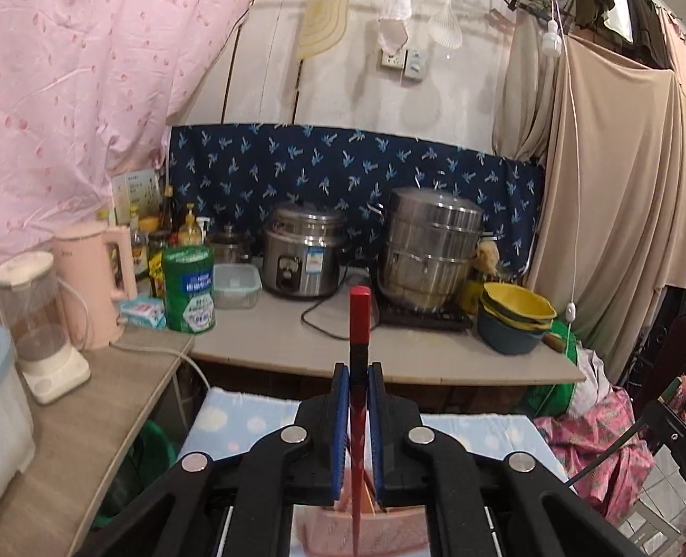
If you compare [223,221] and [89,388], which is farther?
[223,221]

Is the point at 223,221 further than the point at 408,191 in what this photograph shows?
Yes

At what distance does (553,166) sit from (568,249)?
1.060ft

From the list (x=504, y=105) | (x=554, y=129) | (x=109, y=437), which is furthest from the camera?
(x=504, y=105)

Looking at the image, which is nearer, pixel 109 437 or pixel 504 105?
pixel 109 437

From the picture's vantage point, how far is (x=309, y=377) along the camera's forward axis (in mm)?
749

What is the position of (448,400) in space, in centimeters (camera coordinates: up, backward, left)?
(-36.6, -88.7, -31.4)

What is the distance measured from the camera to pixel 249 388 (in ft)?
2.49

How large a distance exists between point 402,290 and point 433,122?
0.72 m

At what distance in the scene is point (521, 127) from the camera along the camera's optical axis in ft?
3.40

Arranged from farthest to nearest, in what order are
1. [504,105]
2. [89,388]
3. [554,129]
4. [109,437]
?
1. [504,105]
2. [554,129]
3. [89,388]
4. [109,437]

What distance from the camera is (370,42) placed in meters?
1.02

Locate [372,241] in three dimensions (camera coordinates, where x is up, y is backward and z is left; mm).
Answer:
(140, -1218, -111)

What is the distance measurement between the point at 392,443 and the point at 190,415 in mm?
882

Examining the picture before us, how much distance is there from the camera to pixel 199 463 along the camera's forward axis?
6.2 centimetres

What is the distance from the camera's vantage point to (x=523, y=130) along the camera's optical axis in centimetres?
103.7

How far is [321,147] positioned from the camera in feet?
3.49

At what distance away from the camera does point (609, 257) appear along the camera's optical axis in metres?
1.00

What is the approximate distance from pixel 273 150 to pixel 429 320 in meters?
0.77

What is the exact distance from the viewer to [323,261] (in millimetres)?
932

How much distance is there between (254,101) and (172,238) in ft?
2.00

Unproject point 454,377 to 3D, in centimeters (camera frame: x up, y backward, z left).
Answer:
(-23.0, -69.9, -25.7)

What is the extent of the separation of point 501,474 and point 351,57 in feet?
4.38
